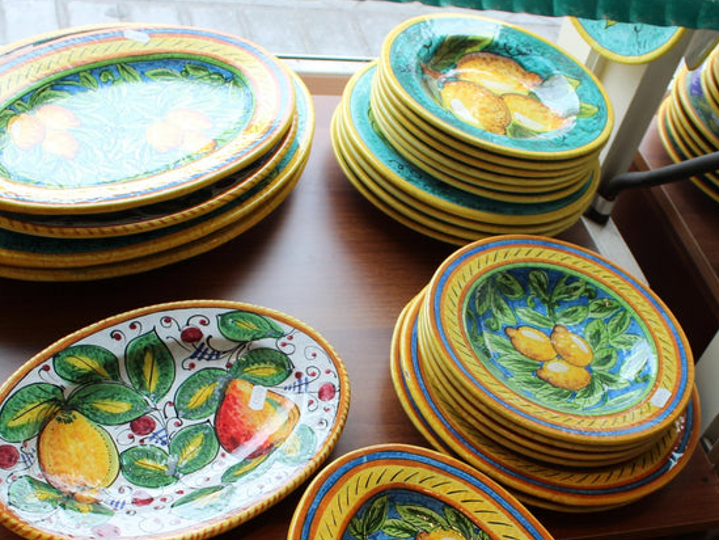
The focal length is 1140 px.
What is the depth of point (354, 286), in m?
1.09
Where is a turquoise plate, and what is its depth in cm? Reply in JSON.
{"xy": [432, 185], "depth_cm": 110.2}
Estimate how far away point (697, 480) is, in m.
1.04
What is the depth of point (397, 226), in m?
1.16
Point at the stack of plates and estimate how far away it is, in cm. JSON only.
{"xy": [98, 152], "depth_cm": 102.4}
